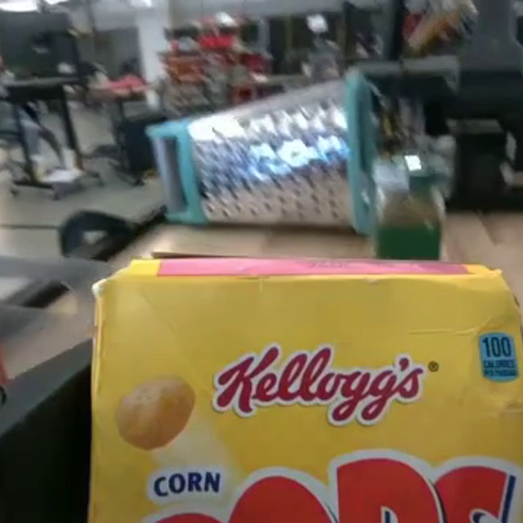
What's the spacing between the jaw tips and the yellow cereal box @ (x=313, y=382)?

1.5 in

